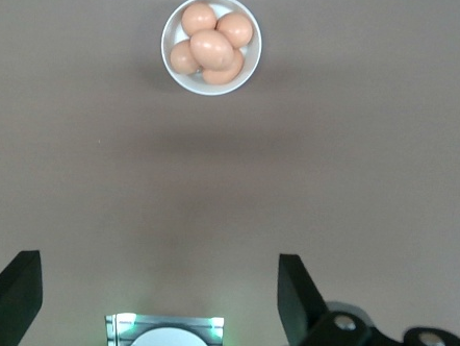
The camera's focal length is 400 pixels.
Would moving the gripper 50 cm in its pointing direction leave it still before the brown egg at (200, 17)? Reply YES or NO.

NO

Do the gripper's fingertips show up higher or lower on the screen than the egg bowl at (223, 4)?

The gripper's fingertips are lower in the frame.

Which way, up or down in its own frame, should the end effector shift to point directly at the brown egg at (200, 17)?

You'd move up.

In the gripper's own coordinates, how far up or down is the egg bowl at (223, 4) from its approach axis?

You'd move 15.4 cm up.

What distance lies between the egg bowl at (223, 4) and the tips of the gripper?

The gap is 37.8 cm.

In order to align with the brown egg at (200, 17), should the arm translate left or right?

For the brown egg at (200, 17), it's right.

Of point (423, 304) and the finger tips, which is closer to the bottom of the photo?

Point (423, 304) is closer to the bottom edge than the finger tips.

